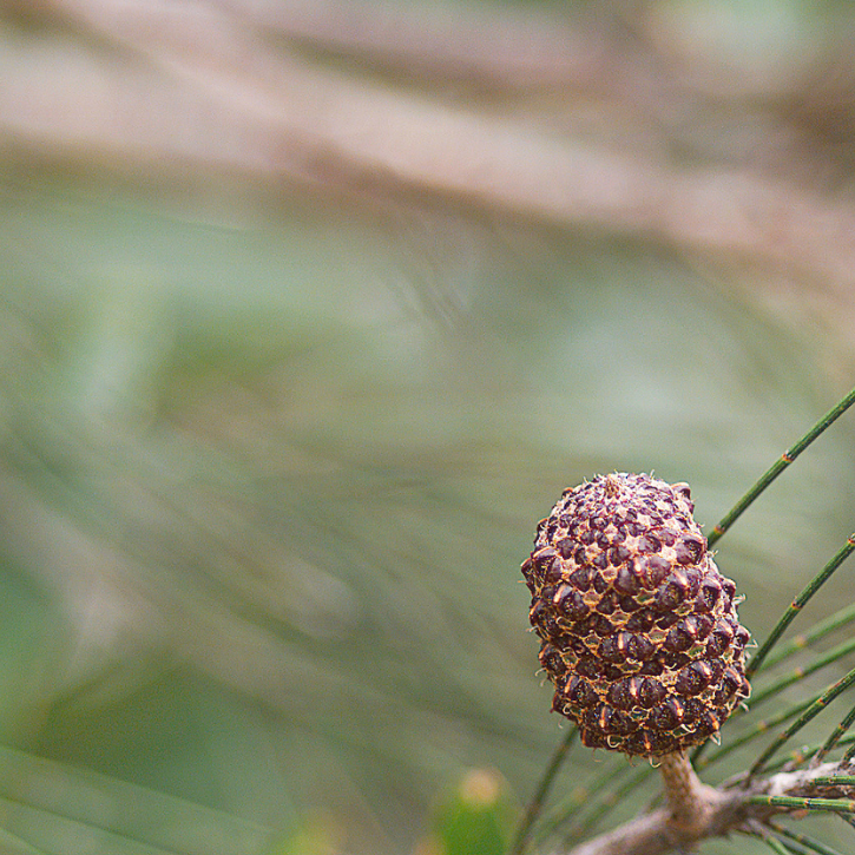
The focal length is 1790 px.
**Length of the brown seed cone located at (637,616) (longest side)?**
23 millimetres

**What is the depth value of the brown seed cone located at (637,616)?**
143 millimetres

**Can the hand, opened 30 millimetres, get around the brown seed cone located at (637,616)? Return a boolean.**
True

